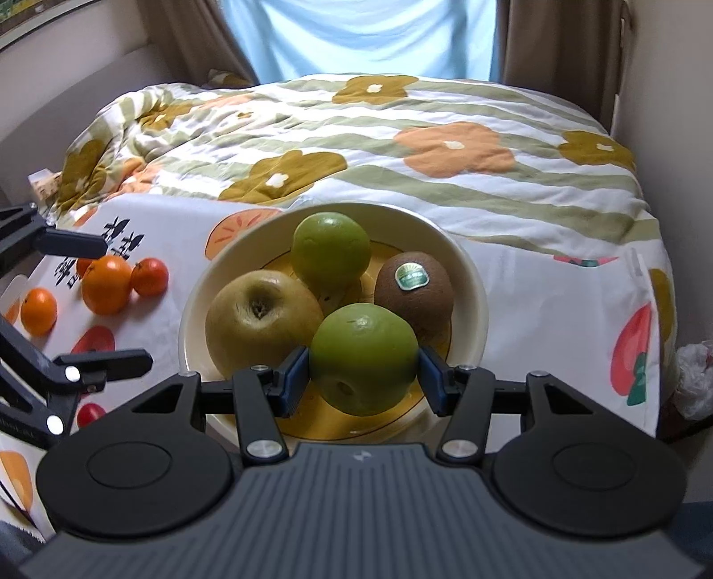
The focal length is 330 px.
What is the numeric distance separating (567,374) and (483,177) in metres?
0.541

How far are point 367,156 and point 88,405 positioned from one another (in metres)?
0.695

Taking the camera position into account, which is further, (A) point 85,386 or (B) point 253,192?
(B) point 253,192

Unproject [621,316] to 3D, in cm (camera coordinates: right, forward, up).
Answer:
(19.0, 18.5, -3.1)

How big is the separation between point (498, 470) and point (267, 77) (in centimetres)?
188.3

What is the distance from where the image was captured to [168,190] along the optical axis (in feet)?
2.643

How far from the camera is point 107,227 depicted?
374mm

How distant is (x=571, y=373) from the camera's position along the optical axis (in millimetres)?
181

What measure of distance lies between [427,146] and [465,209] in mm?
233

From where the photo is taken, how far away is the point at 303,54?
1356 mm

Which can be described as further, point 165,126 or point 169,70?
point 169,70

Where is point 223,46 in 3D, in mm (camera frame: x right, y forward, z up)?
(-706, 1312, 1171)

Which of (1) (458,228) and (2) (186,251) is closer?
(2) (186,251)

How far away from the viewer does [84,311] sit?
0.273m

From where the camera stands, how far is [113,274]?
247 millimetres

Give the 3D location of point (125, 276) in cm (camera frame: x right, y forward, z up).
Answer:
(-22.2, 25.8, -0.3)

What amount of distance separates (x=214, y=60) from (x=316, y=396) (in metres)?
1.905

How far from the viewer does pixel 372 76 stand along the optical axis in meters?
1.078

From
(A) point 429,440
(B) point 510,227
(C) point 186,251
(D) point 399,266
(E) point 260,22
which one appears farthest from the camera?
(E) point 260,22

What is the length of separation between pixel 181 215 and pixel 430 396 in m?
0.363

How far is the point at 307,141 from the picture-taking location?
2.680 ft

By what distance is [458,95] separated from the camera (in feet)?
2.951

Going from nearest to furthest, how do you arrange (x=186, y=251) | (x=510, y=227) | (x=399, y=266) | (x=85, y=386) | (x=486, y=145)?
(x=85, y=386) → (x=399, y=266) → (x=186, y=251) → (x=510, y=227) → (x=486, y=145)
